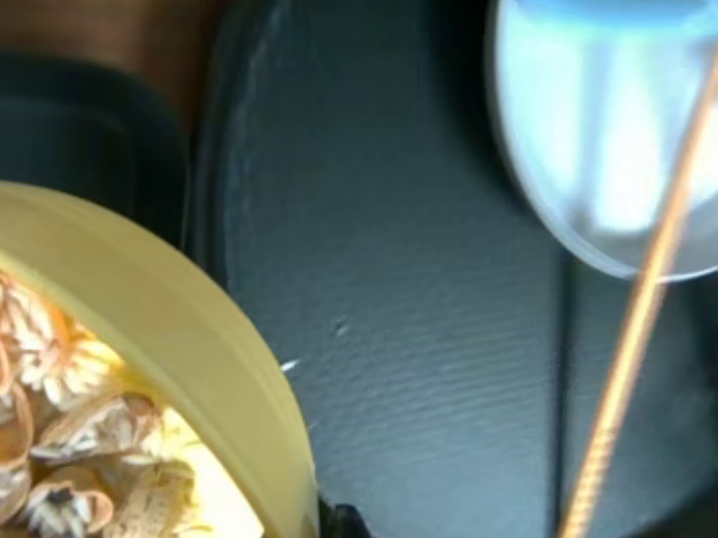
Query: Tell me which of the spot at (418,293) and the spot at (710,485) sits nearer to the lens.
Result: spot at (418,293)
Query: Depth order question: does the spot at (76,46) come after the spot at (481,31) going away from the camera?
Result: no
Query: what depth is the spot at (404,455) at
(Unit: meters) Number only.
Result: 0.267
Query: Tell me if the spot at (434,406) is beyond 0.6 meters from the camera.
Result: no
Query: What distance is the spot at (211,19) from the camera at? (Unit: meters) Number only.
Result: 0.211
